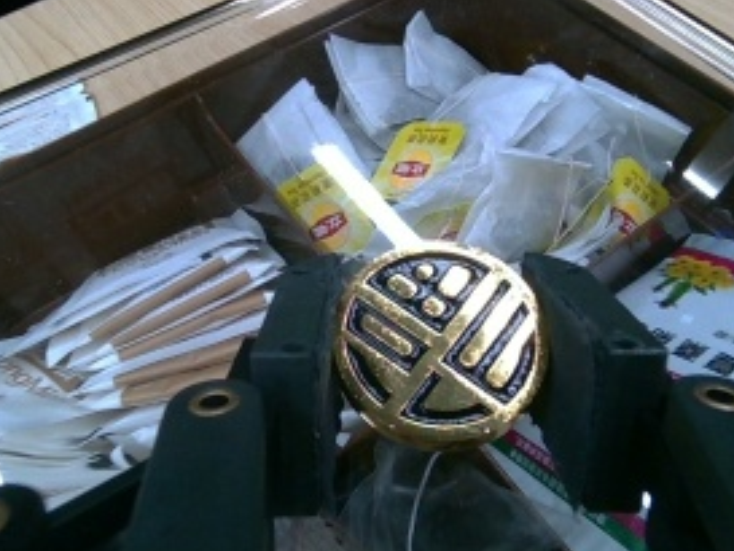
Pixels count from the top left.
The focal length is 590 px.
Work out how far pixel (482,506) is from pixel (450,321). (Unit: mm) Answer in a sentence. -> The real-world distance between pixel (482,506) and pixel (450,321) is approximately 53 mm.
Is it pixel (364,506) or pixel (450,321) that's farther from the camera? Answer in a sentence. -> Of pixel (364,506) and pixel (450,321), the more distant from the viewpoint is pixel (364,506).
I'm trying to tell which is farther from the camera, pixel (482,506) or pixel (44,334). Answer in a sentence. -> Seen from the camera, of pixel (482,506) and pixel (44,334) the further one is pixel (44,334).
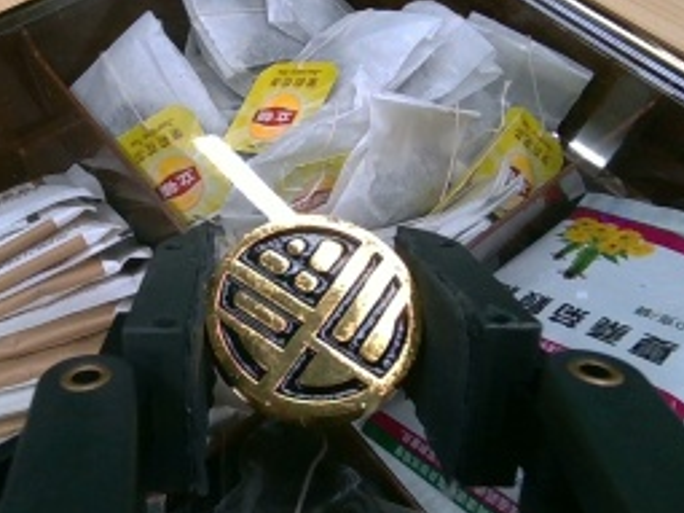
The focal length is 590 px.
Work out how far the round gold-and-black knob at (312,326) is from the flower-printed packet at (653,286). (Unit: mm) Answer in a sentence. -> The real-world distance between the round gold-and-black knob at (312,326) and the flower-printed packet at (653,286) is approximately 96 mm.
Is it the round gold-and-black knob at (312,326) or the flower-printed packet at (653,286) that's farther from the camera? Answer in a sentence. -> Of the round gold-and-black knob at (312,326) and the flower-printed packet at (653,286), the more distant from the viewpoint is the flower-printed packet.
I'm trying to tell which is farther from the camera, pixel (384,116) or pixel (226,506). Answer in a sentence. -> Seen from the camera, of pixel (384,116) and pixel (226,506) the further one is pixel (384,116).
